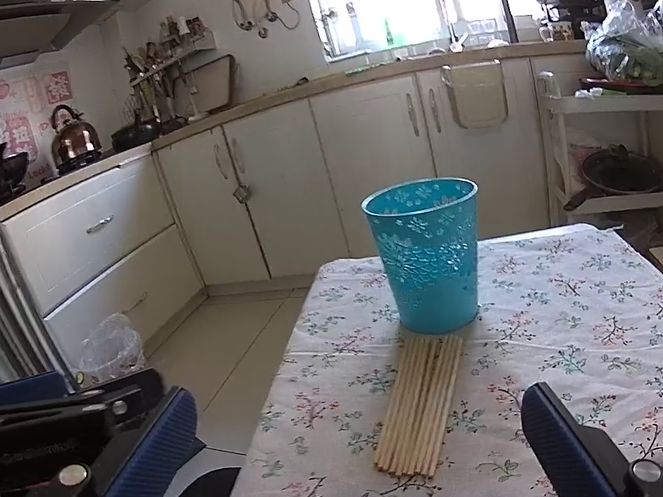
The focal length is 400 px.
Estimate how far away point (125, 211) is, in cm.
133.0
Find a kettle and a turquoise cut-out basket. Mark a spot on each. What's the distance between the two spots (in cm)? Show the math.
Kettle: pixel (76, 144), depth ≈ 129.0 cm
Turquoise cut-out basket: pixel (422, 223), depth ≈ 39.2 cm
Gap across the image ≈ 134.4 cm
Depth gap = 129.0 - 39.2 = 89.8 cm
Total distance = √(gap across the image² + depth gap²) = √(134.4² + 89.8²) = 161.6 cm
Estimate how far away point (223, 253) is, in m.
1.63
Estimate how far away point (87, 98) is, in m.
1.59
